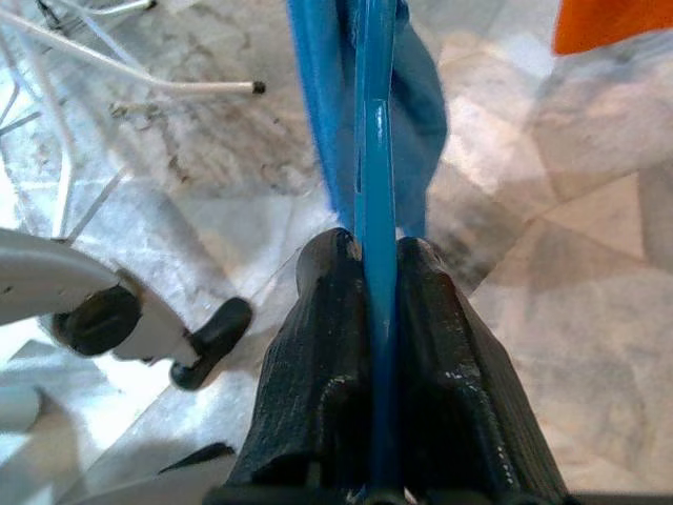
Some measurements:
the blue bar located at (375,210) z distance from camera:
3 in.
the surface at (548,213) z-depth:
30 in.
farther from camera (the surface at (34,128) vs the surface at (194,218)):
The surface at (34,128).
straight-line distance the blue bar located at (375,210) to the surface at (223,57):
45 in.
the surface at (464,242) distance to camera:
30 in.
straight-line distance the surface at (242,37) to the surface at (194,218):
20 in.
the surface at (17,337) distance from lens:
35 in.
distance from the surface at (464,242) to the surface at (34,128):
45 in.
